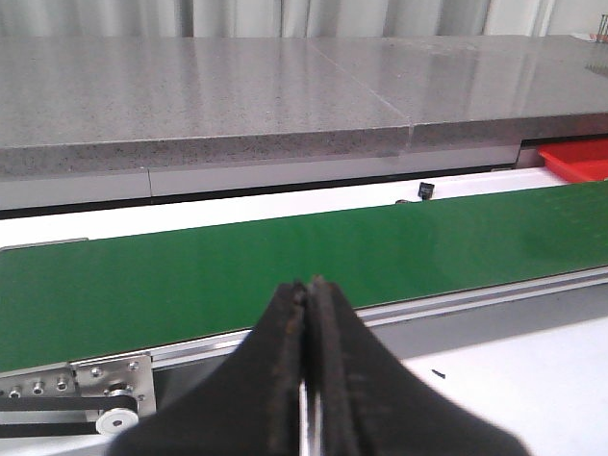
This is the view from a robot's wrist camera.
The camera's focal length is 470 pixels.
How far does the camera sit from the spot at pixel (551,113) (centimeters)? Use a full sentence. The spot at pixel (551,113) appears at a camera distance of 76.8cm.
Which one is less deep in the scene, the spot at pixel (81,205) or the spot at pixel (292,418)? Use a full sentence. Of the two, the spot at pixel (81,205) and the spot at pixel (292,418), the one nearest the camera is the spot at pixel (292,418).
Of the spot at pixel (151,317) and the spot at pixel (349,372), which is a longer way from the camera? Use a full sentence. Seen from the camera, of the spot at pixel (151,317) and the spot at pixel (349,372) the further one is the spot at pixel (151,317).
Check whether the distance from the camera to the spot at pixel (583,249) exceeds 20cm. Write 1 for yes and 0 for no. 1
